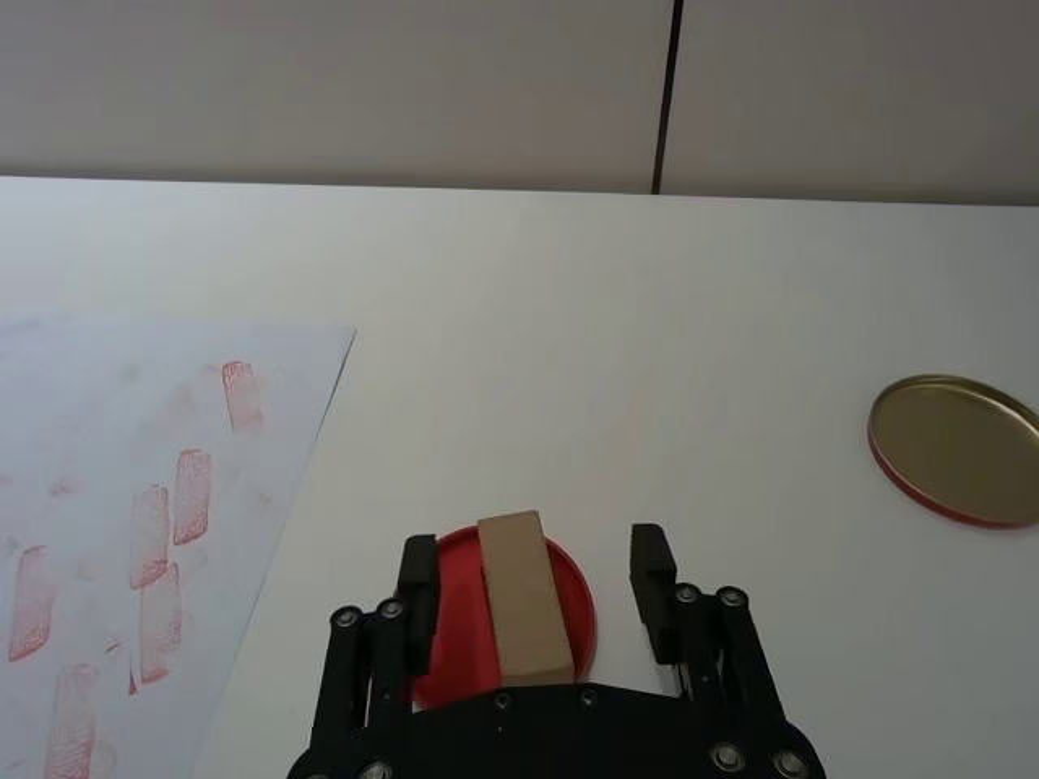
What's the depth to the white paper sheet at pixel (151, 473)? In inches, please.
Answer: 9.9 inches
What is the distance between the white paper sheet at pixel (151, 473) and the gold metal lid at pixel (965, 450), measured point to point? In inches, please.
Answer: 12.4 inches
